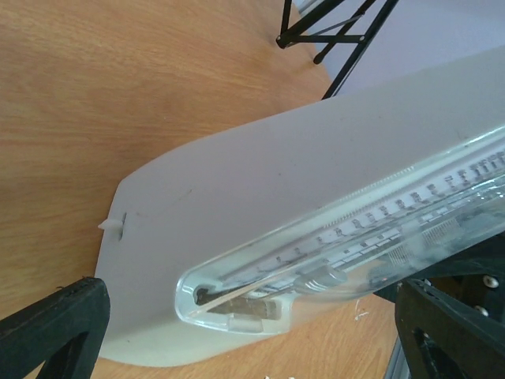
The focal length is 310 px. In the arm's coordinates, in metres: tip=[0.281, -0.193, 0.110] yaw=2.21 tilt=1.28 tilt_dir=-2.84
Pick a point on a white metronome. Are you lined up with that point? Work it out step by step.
White metronome: pixel (274, 220)
Where the gripper would land if it went straight down: (162, 322)
Gap right in the picture ≈ 0.002 m
Gap up in the picture ≈ 0.025 m
Picture right, in the arm's axes = (cos(yaw), sin(yaw)) = (cos(2.21), sin(2.21)) = (-0.597, 0.803)
Picture up, in the arm's axes = (-sin(yaw), cos(yaw)) = (-0.803, -0.597)
Move = gap right * picture right + gap up * picture up = 0.002 * (-0.597, 0.803) + 0.025 * (-0.803, -0.597) = (-0.021, -0.013) m
Target = tip + move = (0.281, -0.193) + (-0.021, -0.013) = (0.260, -0.206) m
Distance to move = sqrt((-0.021)^2 + (-0.013)^2) = 0.025 m
Lined up (within 0.02 m)? 0.025 >= 0.02, so no
